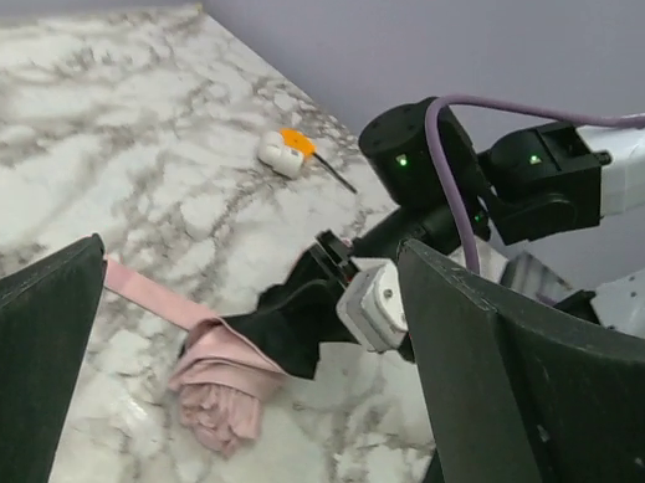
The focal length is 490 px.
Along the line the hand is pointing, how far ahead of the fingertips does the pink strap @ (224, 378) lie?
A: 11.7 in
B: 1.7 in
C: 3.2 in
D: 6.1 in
B
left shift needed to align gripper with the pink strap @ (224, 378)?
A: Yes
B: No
A
